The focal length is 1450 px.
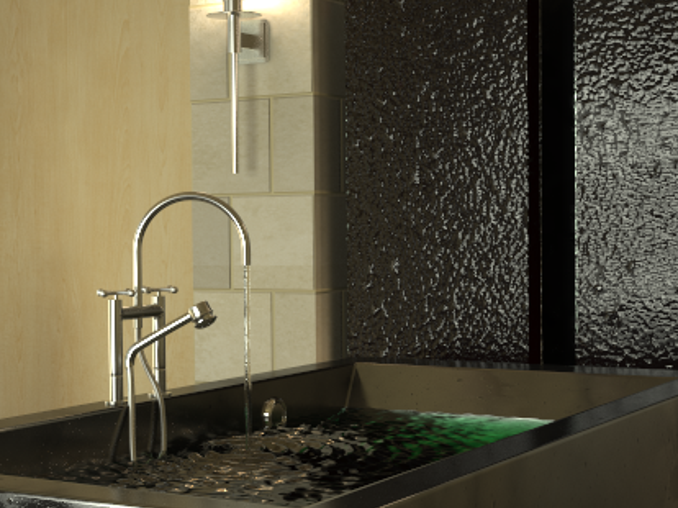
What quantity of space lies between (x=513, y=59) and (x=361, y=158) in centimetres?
56

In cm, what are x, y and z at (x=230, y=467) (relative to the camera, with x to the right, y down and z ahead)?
(-22, 44, 296)

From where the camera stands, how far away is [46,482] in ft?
7.04

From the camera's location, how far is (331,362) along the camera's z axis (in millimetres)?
4020

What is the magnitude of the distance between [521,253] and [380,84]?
68cm

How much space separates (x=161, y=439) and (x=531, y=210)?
5.06 feet

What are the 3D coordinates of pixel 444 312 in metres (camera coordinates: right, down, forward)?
(0.31, 0.17, 4.38)

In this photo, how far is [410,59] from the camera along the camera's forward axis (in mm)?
4418

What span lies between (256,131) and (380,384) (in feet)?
3.56

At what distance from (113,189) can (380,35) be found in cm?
136

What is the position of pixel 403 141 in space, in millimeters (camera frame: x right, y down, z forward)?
(192, -338, 4436)

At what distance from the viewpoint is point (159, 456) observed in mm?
3136

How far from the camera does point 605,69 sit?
414 centimetres

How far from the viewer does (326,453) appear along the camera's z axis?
3.17 meters

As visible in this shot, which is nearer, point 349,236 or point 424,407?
point 424,407

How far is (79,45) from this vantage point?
5.39 meters

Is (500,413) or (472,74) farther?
(472,74)

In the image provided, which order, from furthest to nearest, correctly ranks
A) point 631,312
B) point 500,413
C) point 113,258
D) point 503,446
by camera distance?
point 113,258 > point 631,312 > point 500,413 > point 503,446

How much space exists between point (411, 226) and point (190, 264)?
41.9 inches

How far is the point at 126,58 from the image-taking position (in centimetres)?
529

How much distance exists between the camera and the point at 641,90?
410 centimetres

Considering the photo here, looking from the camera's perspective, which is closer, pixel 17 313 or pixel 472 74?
pixel 472 74

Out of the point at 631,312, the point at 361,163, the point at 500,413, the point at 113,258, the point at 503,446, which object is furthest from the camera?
the point at 113,258
